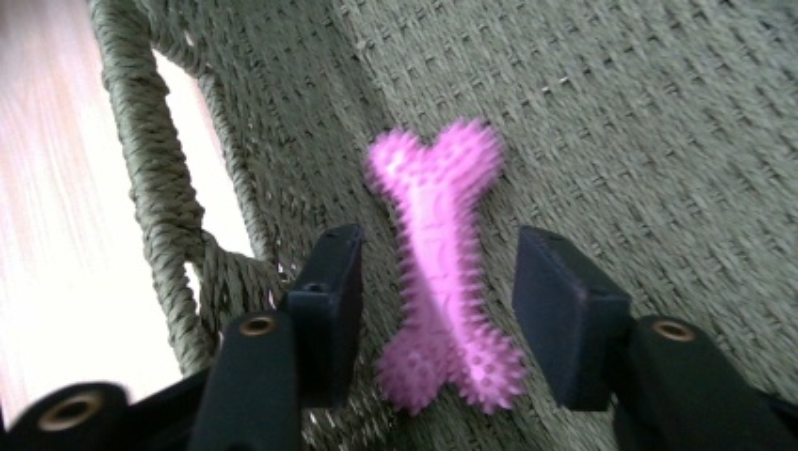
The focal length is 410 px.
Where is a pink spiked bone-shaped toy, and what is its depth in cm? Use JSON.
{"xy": [446, 348], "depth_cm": 16.0}
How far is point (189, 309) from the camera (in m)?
0.09
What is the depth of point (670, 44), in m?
0.18
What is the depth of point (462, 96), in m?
0.20
